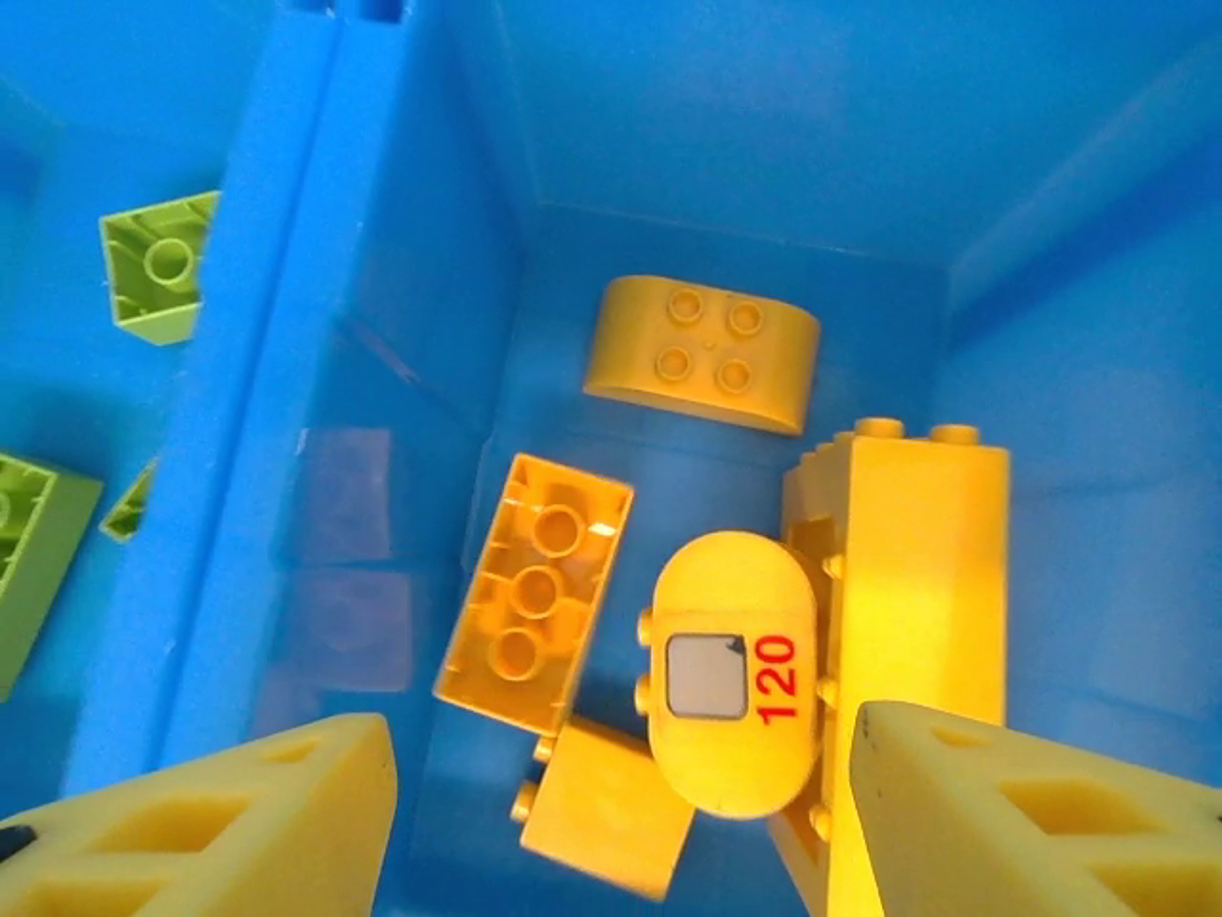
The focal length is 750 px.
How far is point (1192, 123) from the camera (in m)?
0.123
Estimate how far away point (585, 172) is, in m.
0.197
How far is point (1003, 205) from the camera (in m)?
0.177
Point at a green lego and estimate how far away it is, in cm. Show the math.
Location: (149, 243)
Endpoints: (158, 205), (177, 341)
Size in pixels = √((177 − 158)² + (341 − 205)²) = 137 px
Real size ≈ 3.7 cm
Depth = focal length × real size ÷ size in pixels = 750 × 3.7 ÷ 137 = 20.3 cm
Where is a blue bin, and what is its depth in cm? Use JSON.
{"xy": [982, 186], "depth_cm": 17.2}
